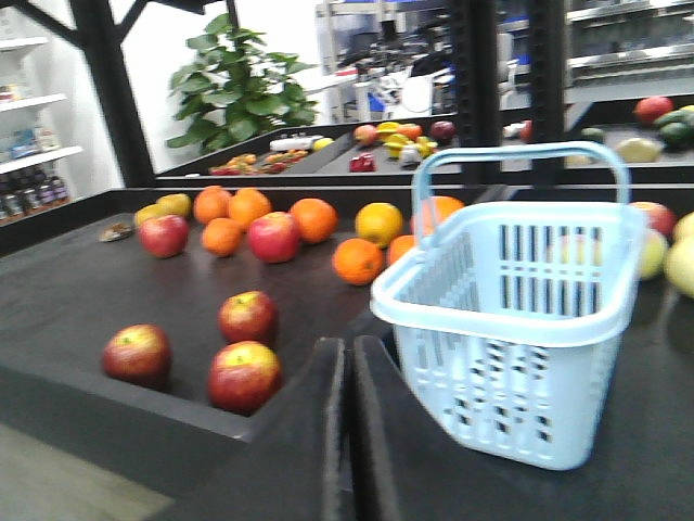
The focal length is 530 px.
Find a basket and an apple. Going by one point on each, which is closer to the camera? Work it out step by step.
Basket: pixel (510, 304), depth ≈ 66.0 cm
Apple: pixel (244, 379), depth ≈ 52.6 cm
Compare the depths: 52.6 < 66.0
Closer: apple
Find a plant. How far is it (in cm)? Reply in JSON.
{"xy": [240, 92], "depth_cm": 290.9}
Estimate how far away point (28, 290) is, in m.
1.067
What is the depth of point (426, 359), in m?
0.449
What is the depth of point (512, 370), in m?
0.407
